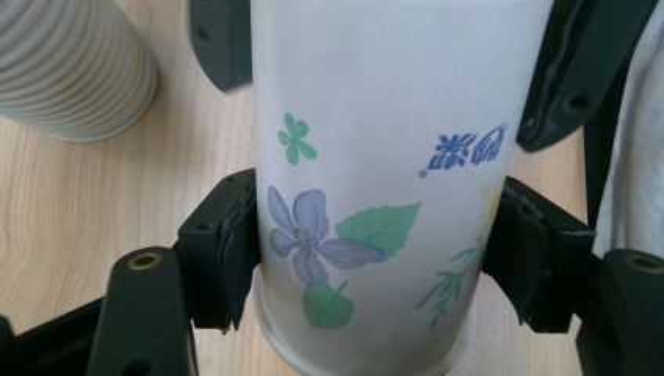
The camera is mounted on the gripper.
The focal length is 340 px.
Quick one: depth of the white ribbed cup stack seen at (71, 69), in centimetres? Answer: 13.2 centimetres
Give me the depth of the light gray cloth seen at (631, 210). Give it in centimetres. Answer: 17.8 centimetres
